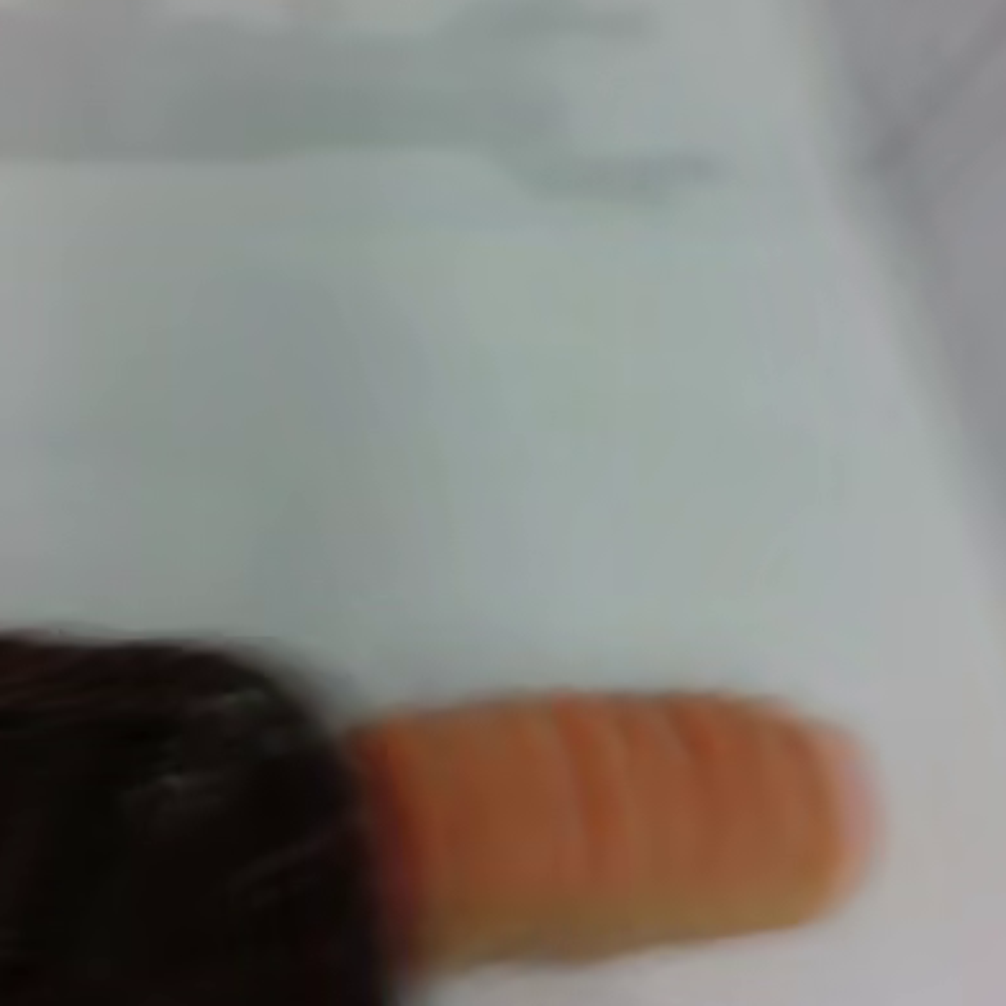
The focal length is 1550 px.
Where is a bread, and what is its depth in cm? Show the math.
Pixel: (622, 814)
Endpoints: (601, 694), (634, 952)
Size in pixels = √((634 - 601)² + (952 - 694)²) = 260 px
Physical size ≈ 5.9 cm
Depth = focal length · physical size / size in pixels = 1550 · 5.9 / 260 = 35.2 cm
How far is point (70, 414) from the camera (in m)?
0.40
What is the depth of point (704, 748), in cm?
37.3
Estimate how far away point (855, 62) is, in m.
0.64
